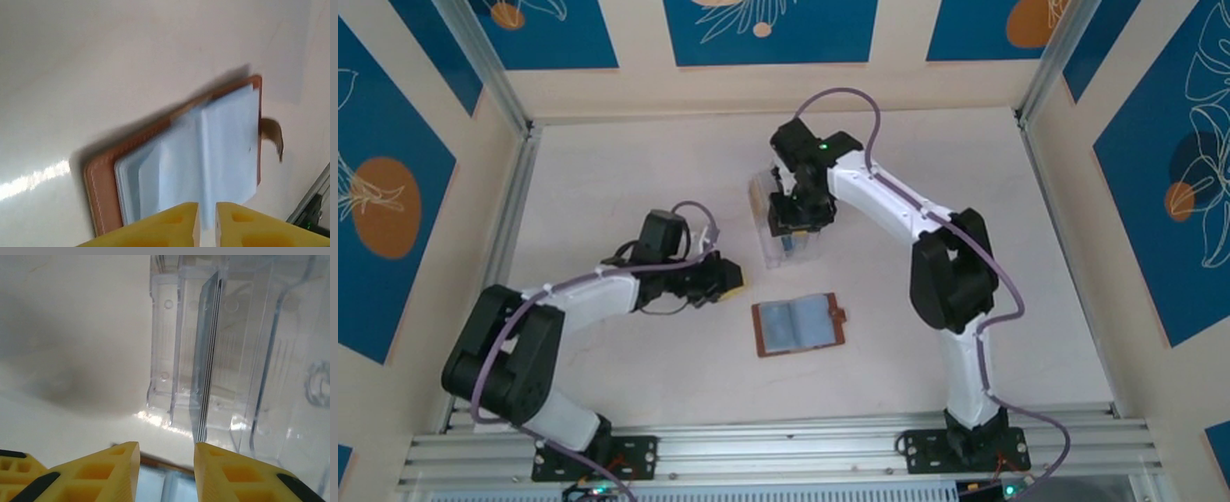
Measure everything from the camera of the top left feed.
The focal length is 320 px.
In the photo, the card holder at pixel (186, 158) is found to the left of the gripper.
The forward offset of the card holder at pixel (186, 158) from the gripper's fingertips along the approach axis is 93 mm.
